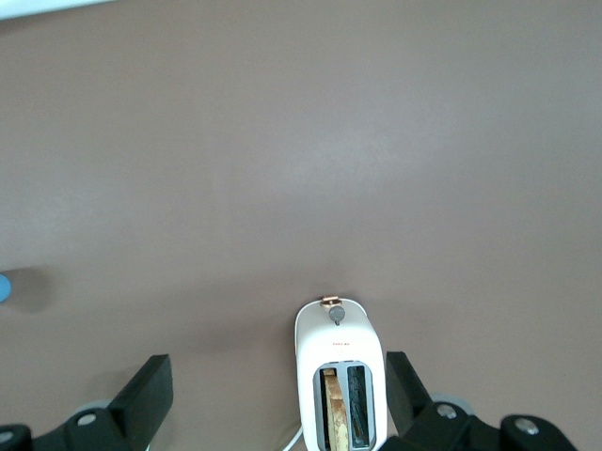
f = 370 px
Point (569,33) is at a depth of 25 inches.
Relative to the camera, point (58,343) sits at a depth of 27 inches.
Point (138,293) sits 27 inches from the camera.
The estimated distance from point (431,227) to point (569,33) is 17 inches.
Point (431,227) has a depth from the camera of 27 inches.
